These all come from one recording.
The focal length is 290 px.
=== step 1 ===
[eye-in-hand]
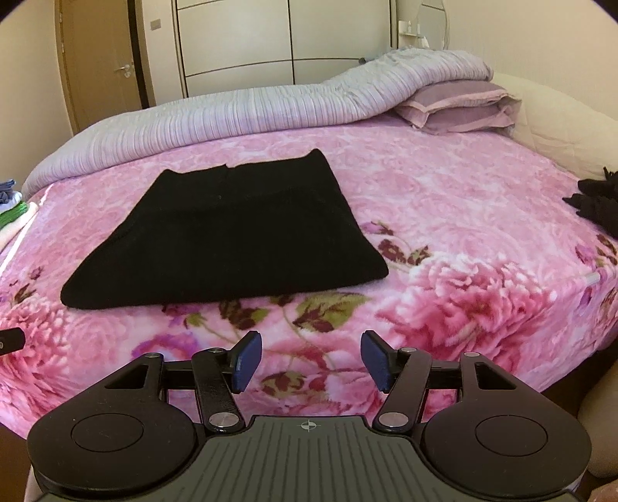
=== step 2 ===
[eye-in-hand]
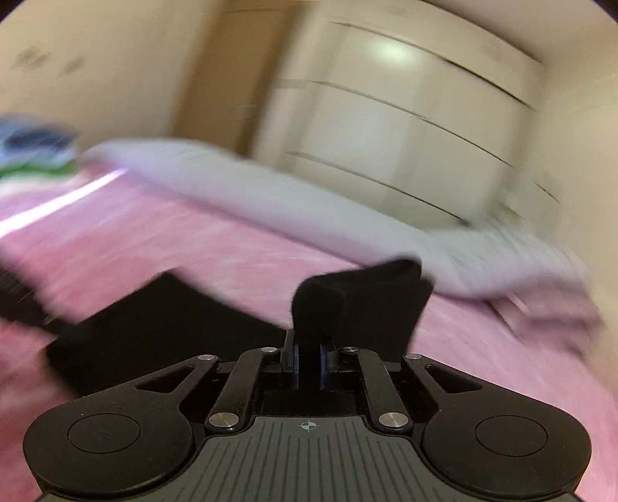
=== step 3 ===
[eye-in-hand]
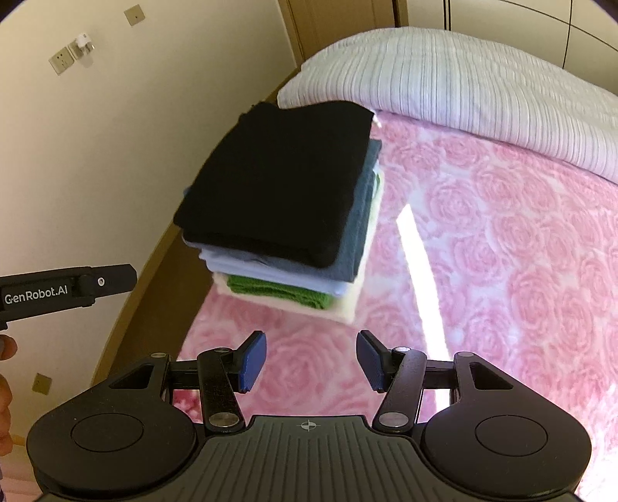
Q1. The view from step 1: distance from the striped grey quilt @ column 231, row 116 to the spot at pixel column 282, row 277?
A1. 749 millimeters.

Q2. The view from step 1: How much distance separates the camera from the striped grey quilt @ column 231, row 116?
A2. 818 millimeters.

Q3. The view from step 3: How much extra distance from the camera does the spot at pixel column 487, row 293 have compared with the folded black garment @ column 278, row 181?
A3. 86 millimeters.

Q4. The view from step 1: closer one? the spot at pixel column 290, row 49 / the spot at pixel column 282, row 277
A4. The spot at pixel column 282, row 277.

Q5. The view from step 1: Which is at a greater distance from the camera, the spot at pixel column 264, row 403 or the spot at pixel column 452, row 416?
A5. The spot at pixel column 264, row 403.

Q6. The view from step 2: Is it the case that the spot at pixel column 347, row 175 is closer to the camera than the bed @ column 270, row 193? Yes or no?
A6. No.

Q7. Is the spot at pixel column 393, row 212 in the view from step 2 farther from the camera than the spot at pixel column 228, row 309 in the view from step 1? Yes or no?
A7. Yes.

